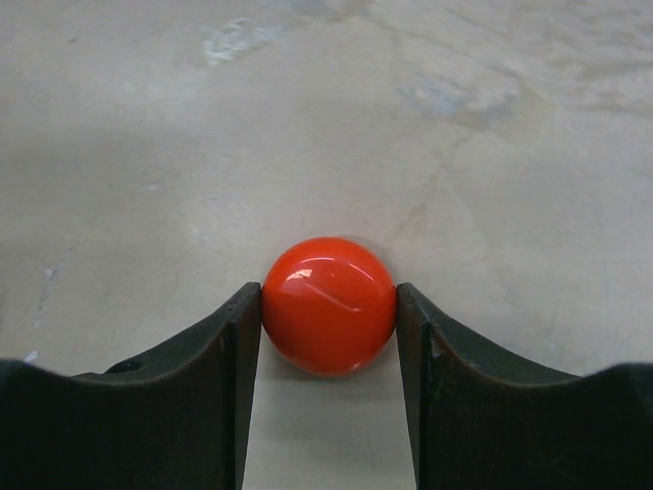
The camera depth at the point at [145, 344] is 16.0 cm.
In this image, the depth of the point at [478, 377] is roughly 6.7 cm.
The distance from the camera to the point at [471, 435] is 6.9 cm.
